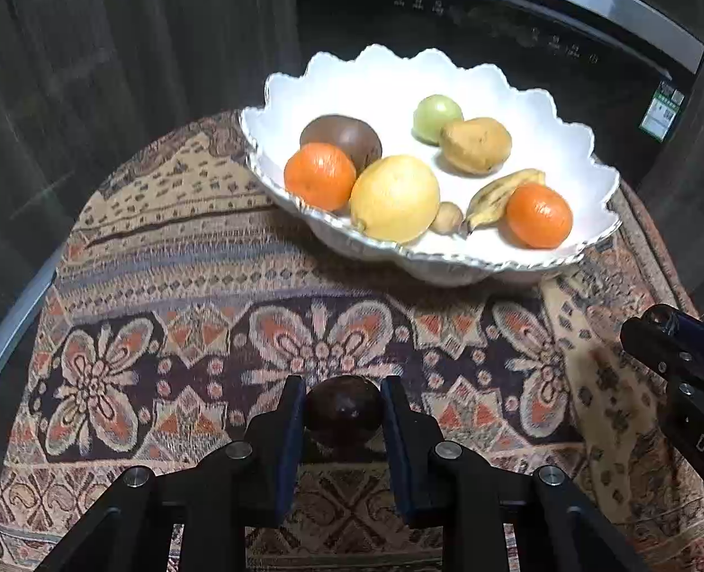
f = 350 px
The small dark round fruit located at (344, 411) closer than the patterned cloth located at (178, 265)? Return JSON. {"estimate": true}
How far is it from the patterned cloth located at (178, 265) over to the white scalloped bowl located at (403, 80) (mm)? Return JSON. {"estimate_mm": 273}
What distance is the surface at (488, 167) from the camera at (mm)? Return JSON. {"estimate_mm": 259}
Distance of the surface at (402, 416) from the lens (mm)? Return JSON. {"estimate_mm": 92}
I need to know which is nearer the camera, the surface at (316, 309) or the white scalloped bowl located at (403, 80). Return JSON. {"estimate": "surface at (316, 309)"}
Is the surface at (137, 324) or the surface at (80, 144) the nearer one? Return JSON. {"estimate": "surface at (137, 324)"}
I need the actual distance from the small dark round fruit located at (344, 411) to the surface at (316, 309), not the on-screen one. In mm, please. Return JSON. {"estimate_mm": 107}
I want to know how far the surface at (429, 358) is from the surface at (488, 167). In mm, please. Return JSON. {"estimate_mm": 169}
